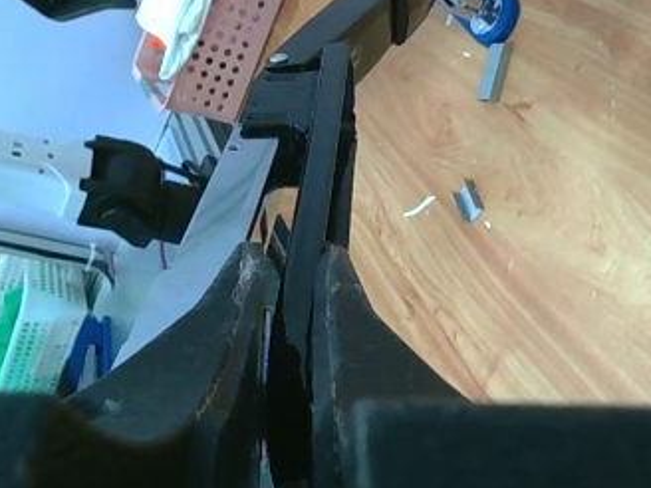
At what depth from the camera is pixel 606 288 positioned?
37.4 cm

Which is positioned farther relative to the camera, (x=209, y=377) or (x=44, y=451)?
(x=209, y=377)

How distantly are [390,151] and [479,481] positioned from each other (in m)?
0.540

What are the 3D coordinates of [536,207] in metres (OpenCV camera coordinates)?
(0.116, -0.021, 0.424)

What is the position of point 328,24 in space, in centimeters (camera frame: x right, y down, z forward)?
(0.1, -6.6, 22.6)

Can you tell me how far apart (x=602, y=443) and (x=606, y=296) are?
1.186 ft

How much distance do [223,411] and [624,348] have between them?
320 mm

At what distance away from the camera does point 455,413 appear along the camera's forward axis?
0.114 feet

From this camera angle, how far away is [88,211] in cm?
71.6

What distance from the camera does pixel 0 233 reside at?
3.455 feet

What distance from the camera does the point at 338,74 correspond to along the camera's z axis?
0.211 meters

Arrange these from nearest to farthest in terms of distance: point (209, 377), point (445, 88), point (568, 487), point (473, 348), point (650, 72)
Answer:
point (568, 487), point (209, 377), point (650, 72), point (473, 348), point (445, 88)

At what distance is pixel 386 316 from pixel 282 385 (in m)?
0.408

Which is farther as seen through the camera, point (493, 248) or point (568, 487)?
point (493, 248)

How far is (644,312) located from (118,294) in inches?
32.72

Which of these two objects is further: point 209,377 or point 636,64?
point 636,64

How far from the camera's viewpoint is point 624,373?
1.171 feet

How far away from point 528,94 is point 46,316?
859 millimetres

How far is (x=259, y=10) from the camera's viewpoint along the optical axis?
0.797m

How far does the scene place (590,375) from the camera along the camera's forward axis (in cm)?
37.3

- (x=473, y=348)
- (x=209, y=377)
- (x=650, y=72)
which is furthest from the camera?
(x=473, y=348)

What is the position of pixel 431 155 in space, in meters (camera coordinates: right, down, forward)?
(0.072, -0.060, 0.520)

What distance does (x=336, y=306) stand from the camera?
112 mm
